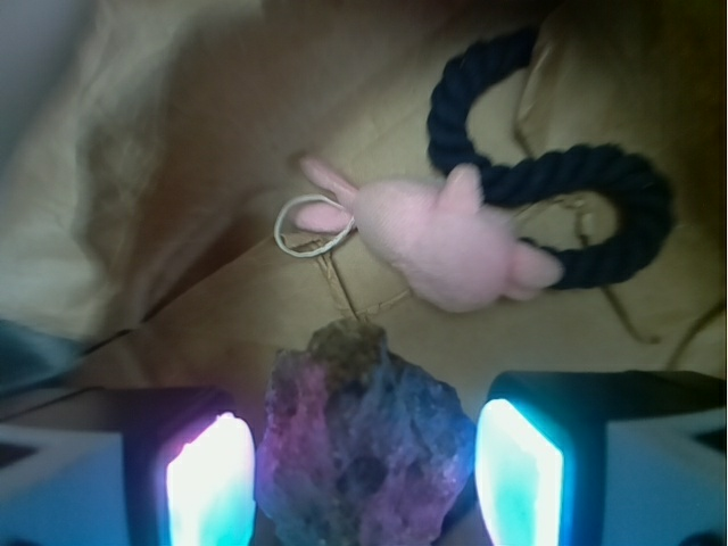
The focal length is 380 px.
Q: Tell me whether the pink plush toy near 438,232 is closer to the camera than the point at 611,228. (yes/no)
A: Yes.
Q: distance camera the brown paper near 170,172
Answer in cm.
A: 14 cm.
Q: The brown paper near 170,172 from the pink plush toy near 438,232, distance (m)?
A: 0.10 m.
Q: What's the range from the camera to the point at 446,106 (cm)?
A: 14 cm.
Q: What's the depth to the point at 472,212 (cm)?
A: 13 cm.
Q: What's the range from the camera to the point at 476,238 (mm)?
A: 124 mm.
